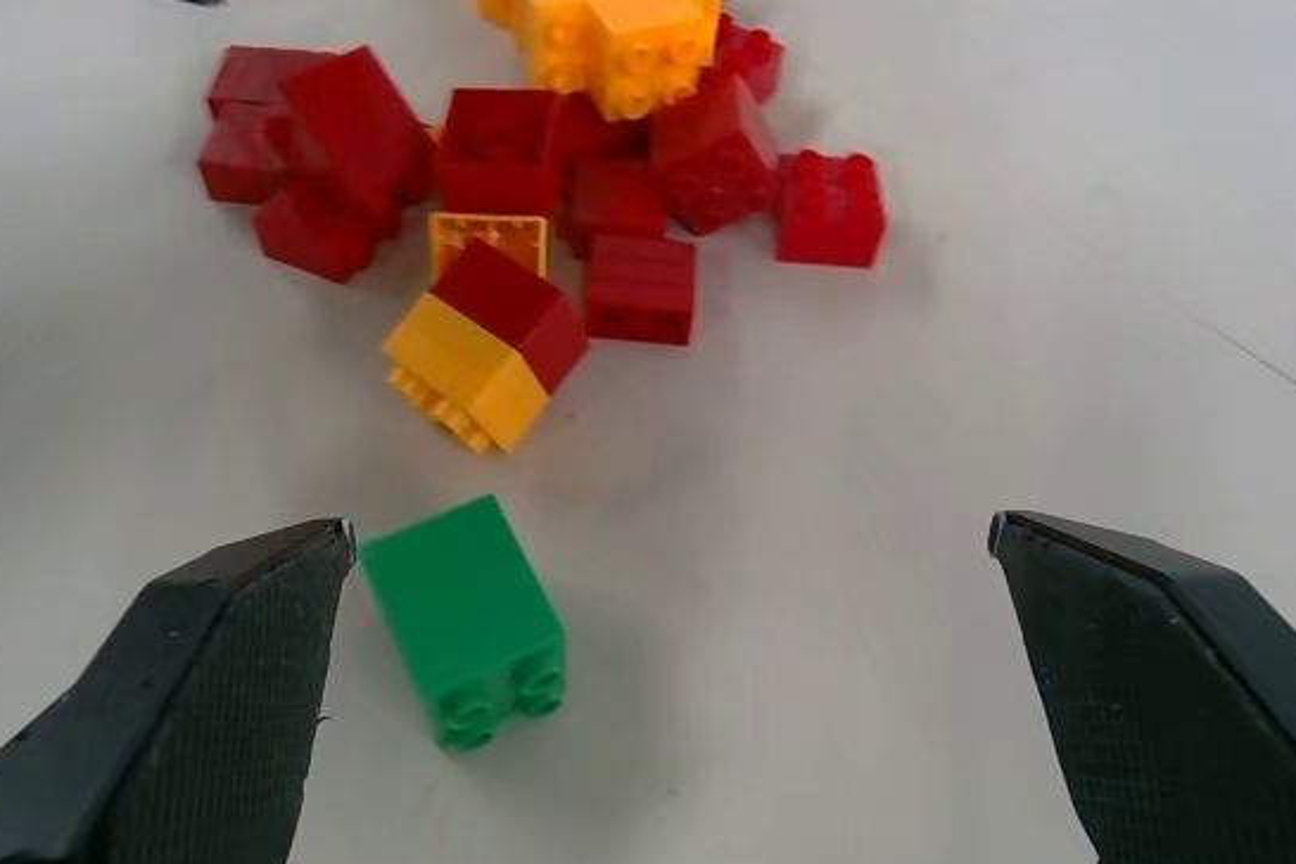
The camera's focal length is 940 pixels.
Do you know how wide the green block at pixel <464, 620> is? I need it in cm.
About 2.9 cm across.

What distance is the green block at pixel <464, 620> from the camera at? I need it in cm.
Roughly 17.7 cm from the viewpoint.

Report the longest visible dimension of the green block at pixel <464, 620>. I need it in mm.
Somewhere around 44 mm.

